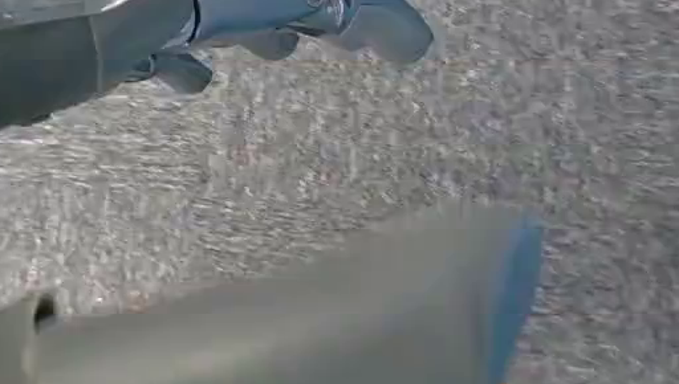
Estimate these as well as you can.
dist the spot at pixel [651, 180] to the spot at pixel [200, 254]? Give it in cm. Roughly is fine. 55
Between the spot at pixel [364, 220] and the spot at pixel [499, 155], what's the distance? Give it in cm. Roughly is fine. 18
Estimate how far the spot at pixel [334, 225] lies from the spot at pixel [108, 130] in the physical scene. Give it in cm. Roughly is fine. 37
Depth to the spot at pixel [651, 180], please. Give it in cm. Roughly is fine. 66
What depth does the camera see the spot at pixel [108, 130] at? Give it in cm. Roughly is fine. 81
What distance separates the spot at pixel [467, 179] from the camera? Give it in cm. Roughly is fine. 70
